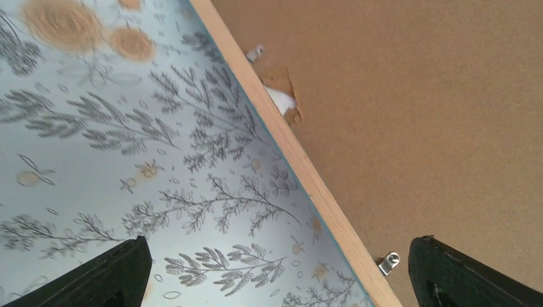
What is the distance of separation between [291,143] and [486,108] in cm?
14.9

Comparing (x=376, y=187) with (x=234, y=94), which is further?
(x=234, y=94)

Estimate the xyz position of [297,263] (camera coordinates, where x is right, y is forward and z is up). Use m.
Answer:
(0.023, 0.258, -0.103)

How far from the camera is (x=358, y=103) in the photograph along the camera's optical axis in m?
0.205

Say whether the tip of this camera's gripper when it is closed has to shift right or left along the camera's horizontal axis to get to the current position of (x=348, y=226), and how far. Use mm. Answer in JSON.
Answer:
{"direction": "right", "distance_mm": 46}

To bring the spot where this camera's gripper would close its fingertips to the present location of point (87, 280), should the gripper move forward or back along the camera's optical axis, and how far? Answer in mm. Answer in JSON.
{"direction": "back", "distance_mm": 29}

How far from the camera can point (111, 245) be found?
0.546 feet

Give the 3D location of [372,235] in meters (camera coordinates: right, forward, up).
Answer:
(0.070, 0.193, -0.058)

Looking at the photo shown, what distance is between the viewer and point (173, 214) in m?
0.196

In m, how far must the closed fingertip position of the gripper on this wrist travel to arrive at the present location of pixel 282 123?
0.112

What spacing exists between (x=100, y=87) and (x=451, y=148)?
24.7 cm

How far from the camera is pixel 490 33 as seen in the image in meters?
0.212

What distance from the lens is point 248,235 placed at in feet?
0.759

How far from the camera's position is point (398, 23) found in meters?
0.214

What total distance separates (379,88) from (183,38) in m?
0.168

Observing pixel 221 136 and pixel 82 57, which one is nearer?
pixel 82 57

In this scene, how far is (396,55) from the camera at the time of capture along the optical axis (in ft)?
0.686

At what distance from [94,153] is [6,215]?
51mm

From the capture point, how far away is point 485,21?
21.3 centimetres

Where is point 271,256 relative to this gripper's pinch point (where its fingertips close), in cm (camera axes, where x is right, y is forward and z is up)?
(-0.3, 14.7, -5.6)

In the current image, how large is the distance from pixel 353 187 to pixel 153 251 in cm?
14.3

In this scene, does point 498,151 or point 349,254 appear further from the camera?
point 498,151

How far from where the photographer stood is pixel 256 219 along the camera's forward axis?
0.241 metres

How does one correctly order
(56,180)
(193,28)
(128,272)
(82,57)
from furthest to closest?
(193,28), (82,57), (56,180), (128,272)

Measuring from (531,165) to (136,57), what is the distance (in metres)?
0.300

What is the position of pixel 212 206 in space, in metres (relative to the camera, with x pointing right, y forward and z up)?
(-0.047, 0.217, -0.042)

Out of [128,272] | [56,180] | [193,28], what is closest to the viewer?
[128,272]
